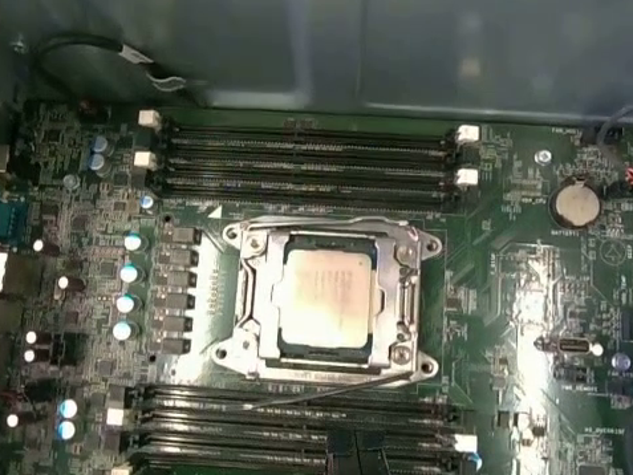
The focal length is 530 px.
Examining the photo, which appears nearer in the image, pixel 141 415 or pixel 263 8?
pixel 263 8

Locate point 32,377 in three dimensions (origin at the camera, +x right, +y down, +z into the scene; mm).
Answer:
(-130, 64, 239)

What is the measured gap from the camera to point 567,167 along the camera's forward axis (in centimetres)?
25.1

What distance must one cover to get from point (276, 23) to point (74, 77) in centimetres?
10.4

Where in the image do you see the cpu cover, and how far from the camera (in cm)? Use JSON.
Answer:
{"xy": [333, 242], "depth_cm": 24.6}

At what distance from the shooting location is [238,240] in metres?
0.250

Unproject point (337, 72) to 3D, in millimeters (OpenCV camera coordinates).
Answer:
(9, -69, 224)

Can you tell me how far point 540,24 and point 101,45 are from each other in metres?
0.166

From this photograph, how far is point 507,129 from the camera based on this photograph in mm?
256

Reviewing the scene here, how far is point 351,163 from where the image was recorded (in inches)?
9.96

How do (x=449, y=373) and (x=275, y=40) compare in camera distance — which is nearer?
(x=275, y=40)

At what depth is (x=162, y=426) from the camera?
0.766ft

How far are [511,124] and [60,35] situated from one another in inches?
7.98

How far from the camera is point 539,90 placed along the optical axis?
0.749ft

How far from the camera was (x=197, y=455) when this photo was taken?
0.231 m

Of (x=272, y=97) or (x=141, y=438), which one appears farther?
(x=272, y=97)

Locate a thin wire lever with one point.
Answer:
(331, 393)

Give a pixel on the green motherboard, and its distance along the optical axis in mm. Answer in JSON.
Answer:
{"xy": [526, 262], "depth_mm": 244}

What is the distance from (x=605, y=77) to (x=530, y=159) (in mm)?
51

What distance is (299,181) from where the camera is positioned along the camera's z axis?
25.1 centimetres
